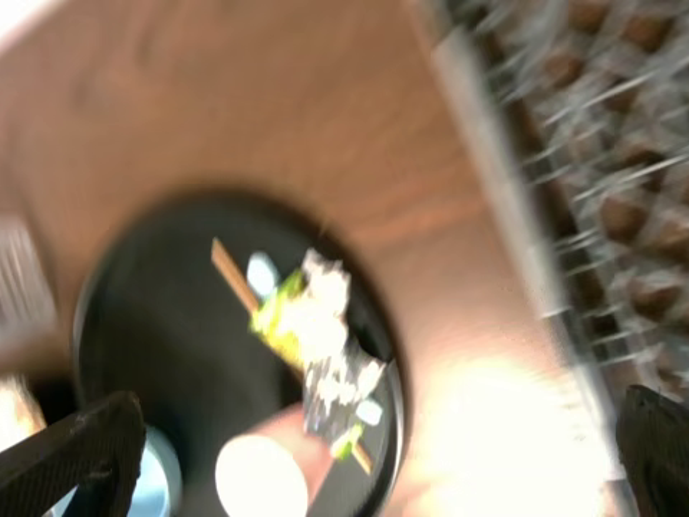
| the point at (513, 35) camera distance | 30.5cm |
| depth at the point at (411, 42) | 34.7cm |
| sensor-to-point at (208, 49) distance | 41.6cm |
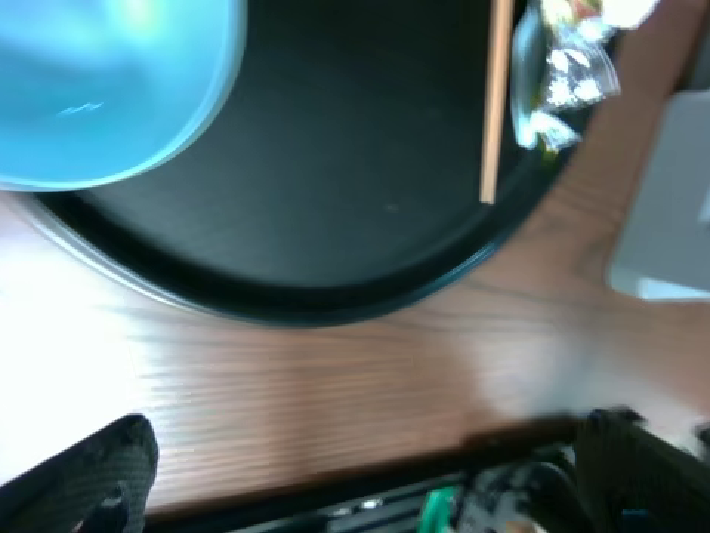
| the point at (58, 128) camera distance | 16.2cm |
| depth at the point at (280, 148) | 23.2cm |
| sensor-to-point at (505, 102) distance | 29.2cm |
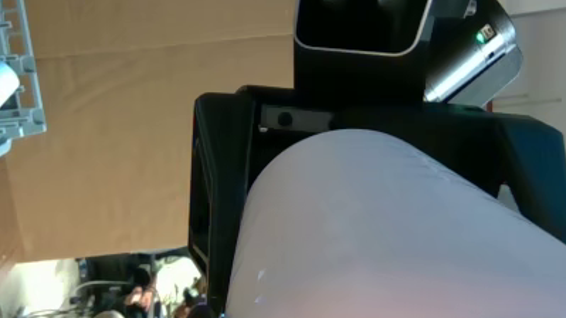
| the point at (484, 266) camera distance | 6.4cm |
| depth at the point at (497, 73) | 24.1cm |
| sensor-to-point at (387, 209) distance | 8.6cm |
